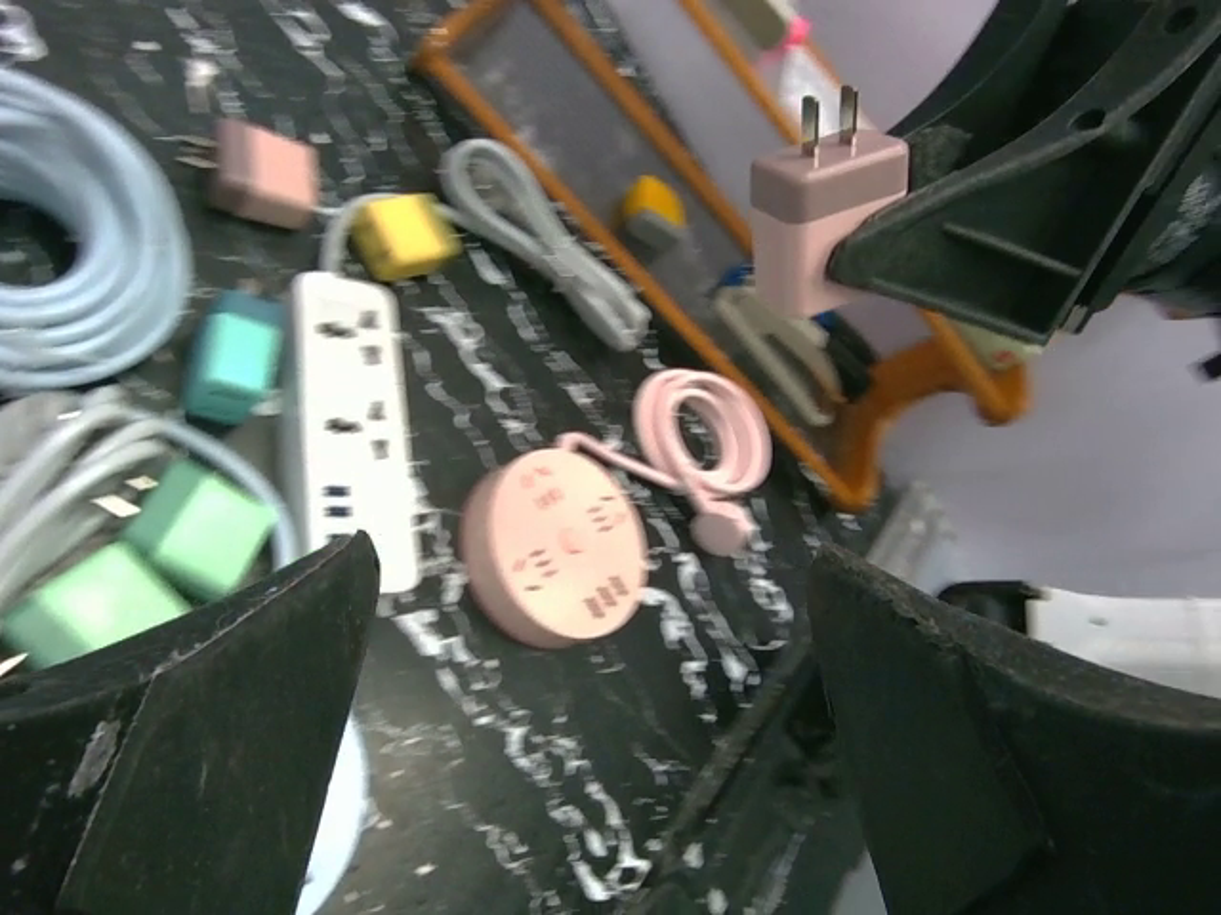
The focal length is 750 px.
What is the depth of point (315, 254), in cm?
39.9
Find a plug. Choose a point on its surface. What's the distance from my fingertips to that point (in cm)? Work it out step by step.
Where the fingertips would meet: pixel (587, 557), depth ≈ 14.9 cm
Plug: pixel (815, 189), depth ≈ 19.5 cm
Forward = object depth - fingertip depth = 19.5 - 14.9 = 4.6 cm
Right of the fingertips ≈ 5.9 cm
Down from the fingertips ≈ -9.1 cm
Total distance = √(forward² + right² + down²) = √(4.6² + 5.9² + (-9.1)²) = 11.8 cm
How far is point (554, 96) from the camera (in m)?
0.594
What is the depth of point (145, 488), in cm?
28.5
